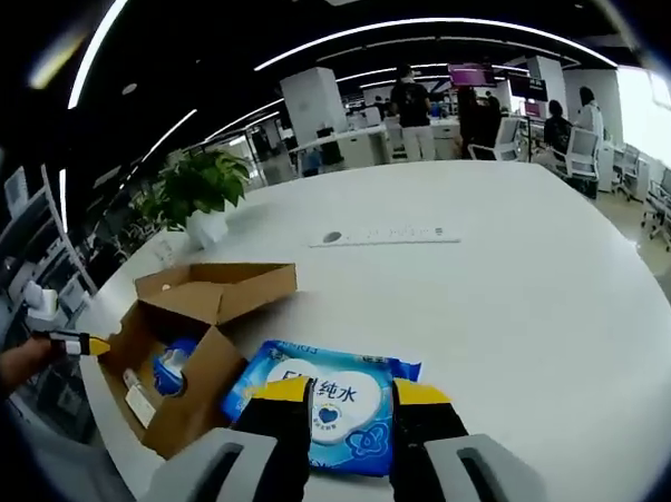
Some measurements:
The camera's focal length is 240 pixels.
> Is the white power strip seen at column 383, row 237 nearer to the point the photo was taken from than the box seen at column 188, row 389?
no
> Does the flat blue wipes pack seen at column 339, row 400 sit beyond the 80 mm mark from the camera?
yes
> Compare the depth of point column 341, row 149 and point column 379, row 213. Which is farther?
point column 341, row 149
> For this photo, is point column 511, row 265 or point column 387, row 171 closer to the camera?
point column 511, row 265
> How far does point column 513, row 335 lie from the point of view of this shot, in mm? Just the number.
193
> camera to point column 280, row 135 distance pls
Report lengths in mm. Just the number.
5522
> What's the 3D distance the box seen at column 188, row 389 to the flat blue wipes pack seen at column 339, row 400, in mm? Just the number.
142
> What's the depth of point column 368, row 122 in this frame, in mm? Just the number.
4828
